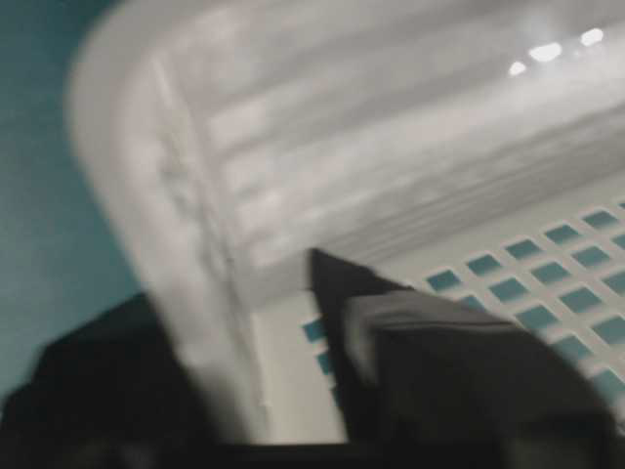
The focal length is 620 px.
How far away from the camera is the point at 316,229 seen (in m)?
0.223

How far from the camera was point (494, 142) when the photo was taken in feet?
0.755

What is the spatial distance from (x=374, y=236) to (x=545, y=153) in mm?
75

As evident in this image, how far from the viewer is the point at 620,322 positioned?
18.8 centimetres

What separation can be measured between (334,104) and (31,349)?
0.139 metres

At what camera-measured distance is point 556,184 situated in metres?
0.237

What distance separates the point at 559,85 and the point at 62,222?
185 mm

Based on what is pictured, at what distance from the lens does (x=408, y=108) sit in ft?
0.704

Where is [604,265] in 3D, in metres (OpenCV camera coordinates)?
(0.099, 0.012, 0.200)

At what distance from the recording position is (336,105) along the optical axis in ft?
0.679

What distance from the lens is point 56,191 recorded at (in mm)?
201

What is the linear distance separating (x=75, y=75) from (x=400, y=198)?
0.393ft

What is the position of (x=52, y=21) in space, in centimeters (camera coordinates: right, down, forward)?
(-7.7, -6.4, 18.7)

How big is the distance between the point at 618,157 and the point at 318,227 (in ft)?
0.398

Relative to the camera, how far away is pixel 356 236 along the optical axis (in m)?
0.229

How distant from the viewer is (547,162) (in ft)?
0.788

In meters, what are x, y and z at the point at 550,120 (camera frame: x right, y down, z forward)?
(0.095, -0.041, 0.233)

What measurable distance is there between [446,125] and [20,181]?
0.482 ft
